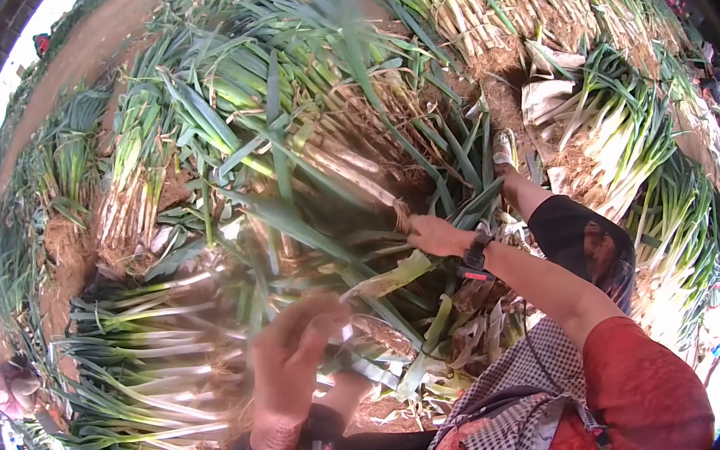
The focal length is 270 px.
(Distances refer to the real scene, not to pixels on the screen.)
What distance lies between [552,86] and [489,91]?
0.785 feet

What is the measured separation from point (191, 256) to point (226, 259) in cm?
15.1

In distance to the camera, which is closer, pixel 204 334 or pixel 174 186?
pixel 204 334

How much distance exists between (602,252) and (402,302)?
1.329 ft

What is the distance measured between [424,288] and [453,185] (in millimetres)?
270

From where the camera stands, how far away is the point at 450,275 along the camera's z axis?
55.1 centimetres

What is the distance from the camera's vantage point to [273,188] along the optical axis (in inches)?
25.35

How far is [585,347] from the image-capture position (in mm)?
219

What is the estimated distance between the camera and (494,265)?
379mm

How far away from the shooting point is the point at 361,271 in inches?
21.35

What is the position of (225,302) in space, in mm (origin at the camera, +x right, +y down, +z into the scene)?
(-394, 226, 711)

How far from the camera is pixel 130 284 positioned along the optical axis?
785mm

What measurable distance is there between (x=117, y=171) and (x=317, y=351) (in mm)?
1153

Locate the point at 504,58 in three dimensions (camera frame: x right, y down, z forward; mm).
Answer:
(492, -569, 704)

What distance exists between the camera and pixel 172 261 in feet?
2.48

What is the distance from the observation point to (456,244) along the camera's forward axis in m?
0.42

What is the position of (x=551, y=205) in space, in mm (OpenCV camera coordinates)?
(380, -42, 446)

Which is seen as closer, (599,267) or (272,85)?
(599,267)

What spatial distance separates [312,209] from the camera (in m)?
0.62

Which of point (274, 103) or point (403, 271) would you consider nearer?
point (403, 271)

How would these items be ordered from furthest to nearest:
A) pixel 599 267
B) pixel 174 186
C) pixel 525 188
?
pixel 174 186 > pixel 525 188 > pixel 599 267

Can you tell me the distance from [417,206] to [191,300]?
2.403ft

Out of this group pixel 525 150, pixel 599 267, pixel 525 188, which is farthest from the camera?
pixel 525 150
